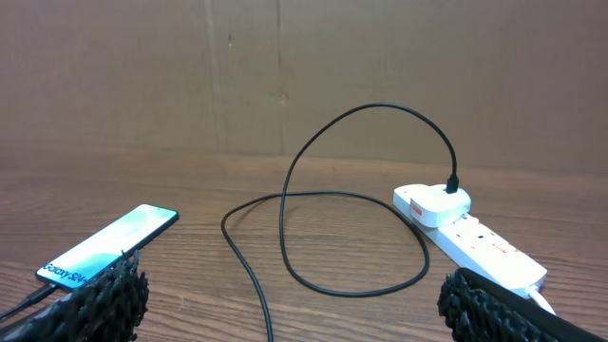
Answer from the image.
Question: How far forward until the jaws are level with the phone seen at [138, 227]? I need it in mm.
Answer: 275 millimetres forward.

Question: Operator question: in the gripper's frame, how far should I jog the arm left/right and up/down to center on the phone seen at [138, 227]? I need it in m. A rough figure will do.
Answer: You'd move 0.22 metres left and 0.17 metres down.

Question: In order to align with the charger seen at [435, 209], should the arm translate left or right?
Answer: I'm going with right.

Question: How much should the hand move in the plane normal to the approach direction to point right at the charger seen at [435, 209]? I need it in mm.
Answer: It's 158 millimetres right and 123 millimetres down.

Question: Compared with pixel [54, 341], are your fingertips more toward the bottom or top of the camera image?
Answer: The fingertips are nearer the top of the camera image than pixel [54, 341].

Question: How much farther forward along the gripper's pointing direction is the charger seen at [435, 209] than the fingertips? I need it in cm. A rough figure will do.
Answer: 24 centimetres from the fingertips.

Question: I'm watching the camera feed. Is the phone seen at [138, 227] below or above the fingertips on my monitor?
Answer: The phone seen at [138, 227] appears above the fingertips in the camera image.

